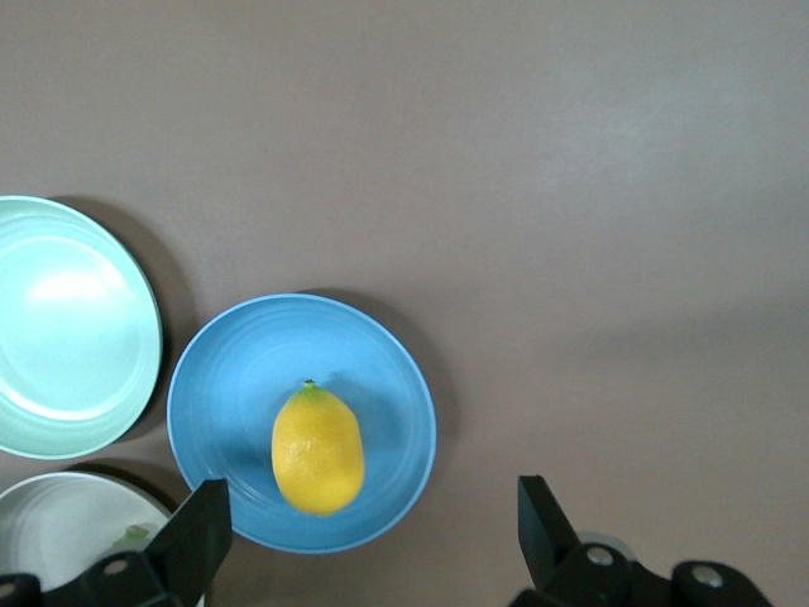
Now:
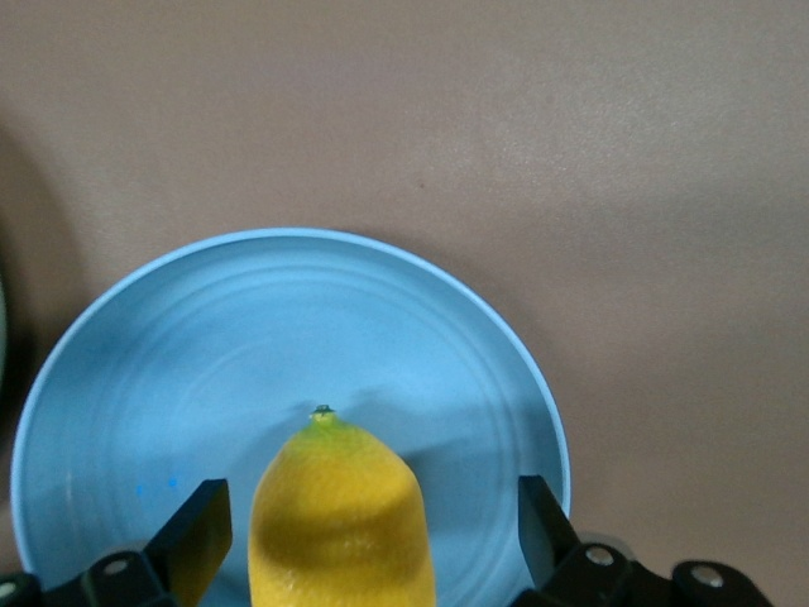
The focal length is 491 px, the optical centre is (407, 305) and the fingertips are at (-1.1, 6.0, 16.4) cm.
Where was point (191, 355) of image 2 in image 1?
[247, 353]
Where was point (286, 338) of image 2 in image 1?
[294, 344]
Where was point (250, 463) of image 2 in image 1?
[276, 407]
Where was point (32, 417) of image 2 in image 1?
[175, 381]
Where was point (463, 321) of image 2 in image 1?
[382, 338]
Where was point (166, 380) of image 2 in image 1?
[235, 364]
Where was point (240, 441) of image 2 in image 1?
[271, 396]
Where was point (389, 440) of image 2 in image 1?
[345, 397]
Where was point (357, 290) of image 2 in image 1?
[329, 321]
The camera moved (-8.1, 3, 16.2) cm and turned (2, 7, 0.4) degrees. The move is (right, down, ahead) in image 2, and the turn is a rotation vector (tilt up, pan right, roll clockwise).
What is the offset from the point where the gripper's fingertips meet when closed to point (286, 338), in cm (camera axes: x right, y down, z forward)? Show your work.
Match in image 1: (294, 344)
Lens distortion: small
With the camera's turn undone = (294, 344) rotated by (-2, -7, -0.4) degrees = (228, 364)
Parallax in x = 228 - 286 = -58 px
Pixels from centre = 228 - 407 = -179 px
Depth = (focal length × move right - pixels from centre × move ahead) / parallax = (491 × (-8.1) - (-179) × 16.2) / (-58) = (-3977.1 - (-2899.8)) / (-58) = -1077.3 / (-58) = 18.6 cm
Right of the camera = (x - centre x) × depth / focal length = (286 - 407) × 18.6 / 491 = -4.6 cm
Down from the camera = (y - centre y) × depth / focal length = (338 - 305) × 18.6 / 491 = 1.3 cm
Offset = (right, down, depth) - fingertips = (-4.6, 1.3, 18.6) - (-1.1, 6.0, 16.4) = (-3.5, -4.7, 2.2) cm
Between the fingers? no
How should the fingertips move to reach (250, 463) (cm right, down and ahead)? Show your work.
Match in image 1: (276, 407)
Lens distortion: small
With the camera's turn undone = (276, 407) rotated by (-2, -7, -0.4) degrees = (209, 431)
Parallax in x = 209 - 250 = -41 px
Pixels from centre = 209 - 407 = -198 px
Depth = (focal length × move right - pixels from centre × move ahead) / parallax = (491 × (-8.1) - (-198) × 16.2) / (-41) = (-3977.1 - (-3207.6)) / (-41) = -769.5 / (-41) = 18.8 cm
Right of the camera = (x - centre x) × depth / focal length = (250 - 407) × 18.8 / 491 = -6.0 cm
Down from the camera = (y - centre y) × depth / focal length = (463 - 305) × 18.8 / 491 = 6.0 cm
Offset = (right, down, depth) - fingertips = (-6.0, 6.0, 18.8) - (-1.1, 6.0, 16.4) = (-4.9, 0.0, 2.4) cm
Between the fingers? no
